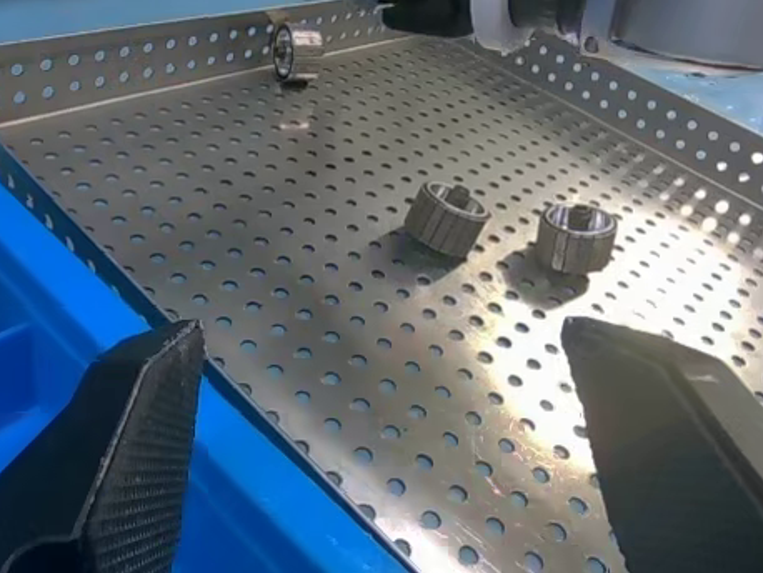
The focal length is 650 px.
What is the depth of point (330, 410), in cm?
22.7
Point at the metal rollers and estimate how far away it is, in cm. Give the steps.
Position in the image: (447, 217)
Opposite edges: (413, 201), (479, 234)
Size in pixels = sqrt((479 - 413)**2 + (234 - 201)**2) = 74 px
Real size ~ 3.4 cm
Distance from the camera = focal length * real size / size in pixels = 650 * 3.4 / 74 = 29.9 cm
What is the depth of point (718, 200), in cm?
41.3
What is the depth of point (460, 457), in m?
0.223
